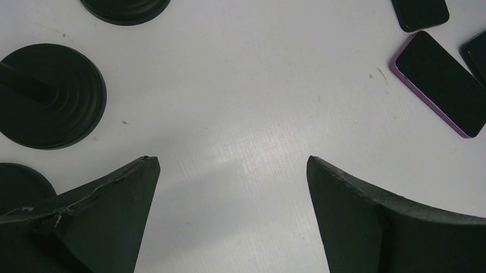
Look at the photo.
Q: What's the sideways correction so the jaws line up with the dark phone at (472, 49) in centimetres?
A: Estimate: 32.1 cm to the right.
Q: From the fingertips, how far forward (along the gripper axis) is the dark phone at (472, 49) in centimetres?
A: 22.6 cm in the pointing direction.
